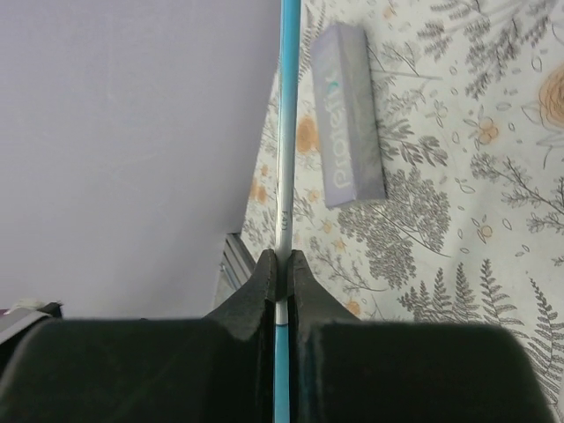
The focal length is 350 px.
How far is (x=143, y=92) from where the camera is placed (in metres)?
0.483

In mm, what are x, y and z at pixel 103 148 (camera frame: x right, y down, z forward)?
(-264, -97, 498)

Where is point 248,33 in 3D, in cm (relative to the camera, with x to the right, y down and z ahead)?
(-5.5, -26.8, 50.4)

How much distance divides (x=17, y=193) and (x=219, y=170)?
292 mm

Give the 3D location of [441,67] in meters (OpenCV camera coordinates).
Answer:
(0.118, -0.111, 0.258)

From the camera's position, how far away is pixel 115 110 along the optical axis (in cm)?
47.9

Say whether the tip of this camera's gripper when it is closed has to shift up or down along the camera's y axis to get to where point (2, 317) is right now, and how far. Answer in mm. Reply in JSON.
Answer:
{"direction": "down", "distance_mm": 45}

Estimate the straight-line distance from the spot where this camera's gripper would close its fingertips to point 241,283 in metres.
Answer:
0.474

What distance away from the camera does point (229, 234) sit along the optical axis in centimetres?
67.3

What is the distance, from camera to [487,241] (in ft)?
0.753

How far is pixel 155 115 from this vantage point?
19.95 inches

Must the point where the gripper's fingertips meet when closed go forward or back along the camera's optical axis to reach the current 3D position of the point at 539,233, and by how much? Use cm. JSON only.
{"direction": "forward", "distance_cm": 5.3}

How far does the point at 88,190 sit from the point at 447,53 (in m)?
0.502

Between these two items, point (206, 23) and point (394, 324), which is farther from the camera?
point (206, 23)

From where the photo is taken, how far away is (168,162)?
0.550 meters

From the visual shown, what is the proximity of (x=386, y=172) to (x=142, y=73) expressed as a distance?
1.198ft

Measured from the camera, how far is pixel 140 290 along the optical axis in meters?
0.650

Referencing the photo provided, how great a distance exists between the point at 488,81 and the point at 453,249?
11.8 cm

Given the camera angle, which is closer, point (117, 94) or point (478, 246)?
point (478, 246)

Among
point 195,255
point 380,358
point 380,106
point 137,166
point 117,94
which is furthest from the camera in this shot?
point 195,255

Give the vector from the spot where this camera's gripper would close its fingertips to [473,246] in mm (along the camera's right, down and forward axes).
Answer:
(133, 2, 89)

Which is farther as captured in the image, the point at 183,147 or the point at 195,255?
the point at 195,255

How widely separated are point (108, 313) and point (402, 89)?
62.9cm

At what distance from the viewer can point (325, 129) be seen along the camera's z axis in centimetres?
32.2

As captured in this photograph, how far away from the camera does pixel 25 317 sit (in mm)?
216

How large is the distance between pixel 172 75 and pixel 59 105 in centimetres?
15.2

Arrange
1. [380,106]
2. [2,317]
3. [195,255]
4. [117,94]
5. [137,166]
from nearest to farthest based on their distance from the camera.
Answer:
[2,317], [380,106], [117,94], [137,166], [195,255]
